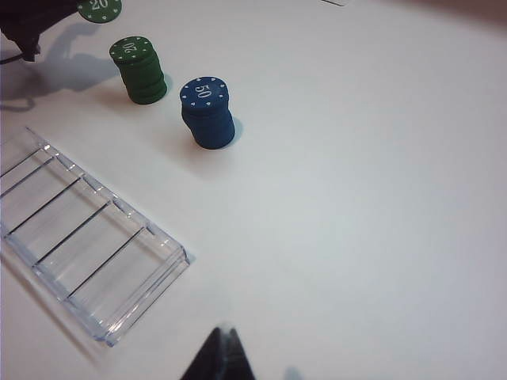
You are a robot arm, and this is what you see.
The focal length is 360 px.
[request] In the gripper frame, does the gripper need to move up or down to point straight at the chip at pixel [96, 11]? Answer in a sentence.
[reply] In the tool frame, the vertical direction toward the chip at pixel [96, 11] is up.
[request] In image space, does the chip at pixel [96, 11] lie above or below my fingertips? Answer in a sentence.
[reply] In the picture, the chip at pixel [96, 11] is above the fingertips.
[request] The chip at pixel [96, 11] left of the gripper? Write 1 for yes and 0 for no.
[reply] 1
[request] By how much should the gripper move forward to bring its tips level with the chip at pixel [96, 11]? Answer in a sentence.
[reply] The approach-axis offset between the TCP and the chip at pixel [96, 11] is 290 mm.
